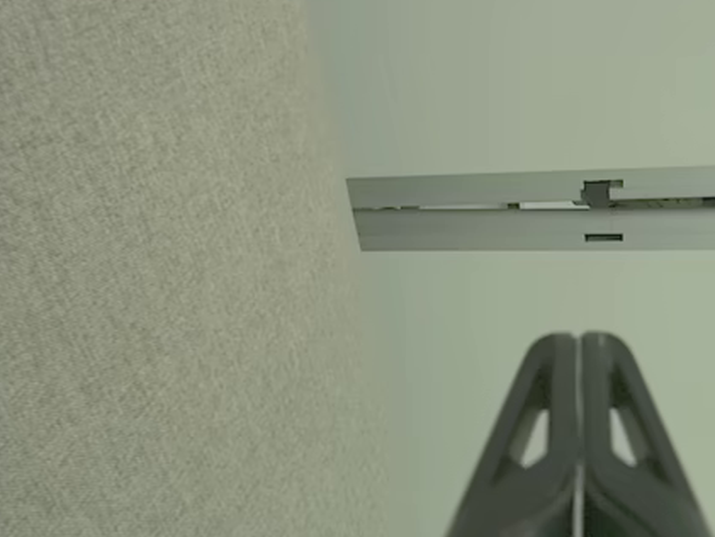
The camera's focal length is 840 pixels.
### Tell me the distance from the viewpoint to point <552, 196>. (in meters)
0.728 meters

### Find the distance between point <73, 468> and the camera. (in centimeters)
23.6 centimeters

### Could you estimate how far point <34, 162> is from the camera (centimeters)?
22.9 centimeters

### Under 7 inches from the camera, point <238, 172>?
No

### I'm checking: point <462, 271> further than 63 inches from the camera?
No

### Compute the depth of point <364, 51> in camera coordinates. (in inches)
28.1 inches

